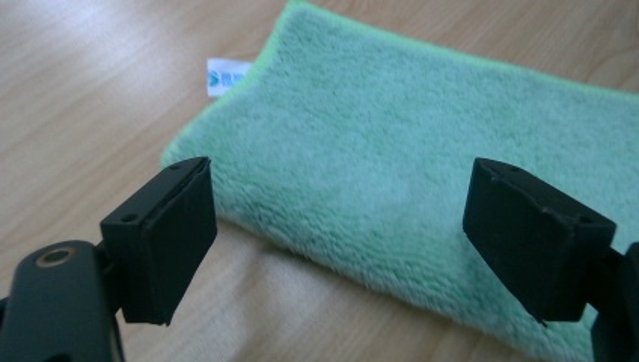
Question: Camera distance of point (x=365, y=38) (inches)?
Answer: 7.1 inches

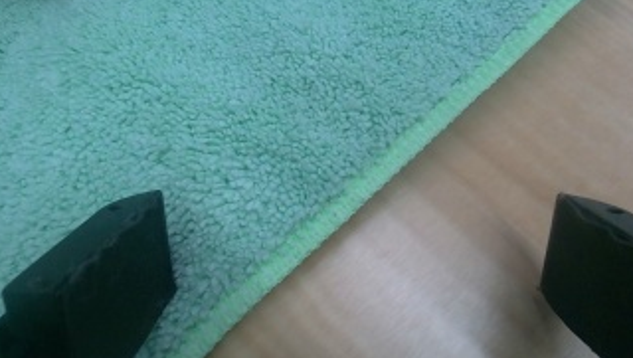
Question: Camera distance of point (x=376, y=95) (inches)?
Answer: 4.1 inches

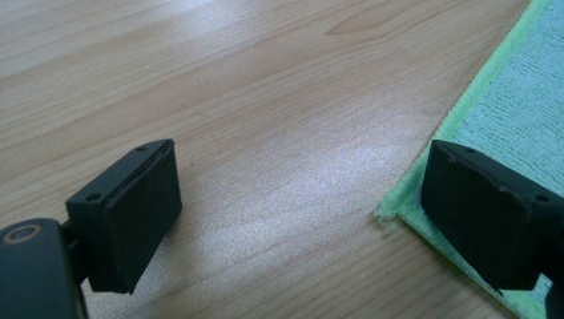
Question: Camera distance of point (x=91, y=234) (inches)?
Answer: 2.4 inches

